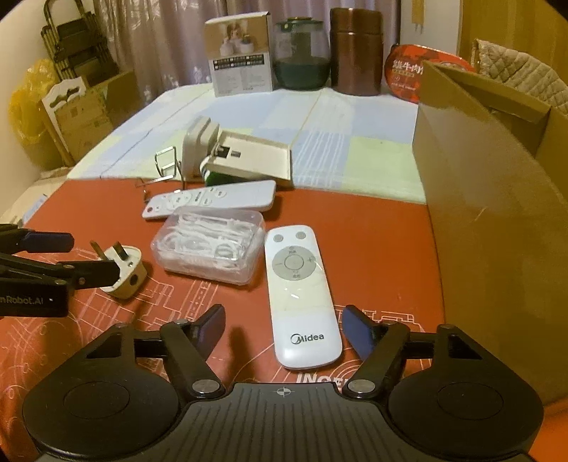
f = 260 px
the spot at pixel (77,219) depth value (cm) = 28
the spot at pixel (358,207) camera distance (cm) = 25
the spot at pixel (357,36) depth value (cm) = 38
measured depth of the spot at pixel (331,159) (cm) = 31
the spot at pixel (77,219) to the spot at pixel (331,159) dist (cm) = 34
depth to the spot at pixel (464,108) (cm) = 13
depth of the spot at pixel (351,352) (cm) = 16
